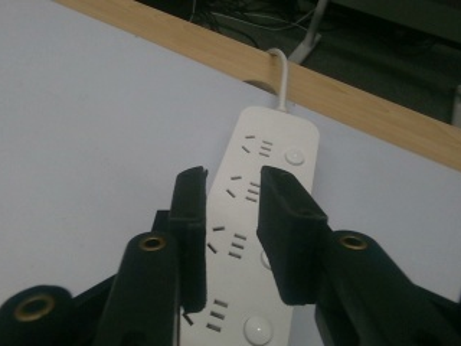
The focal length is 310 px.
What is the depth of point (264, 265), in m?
0.18
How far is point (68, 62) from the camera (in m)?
0.33
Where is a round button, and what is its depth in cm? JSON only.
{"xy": [257, 327], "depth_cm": 16.0}
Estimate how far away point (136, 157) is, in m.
0.26
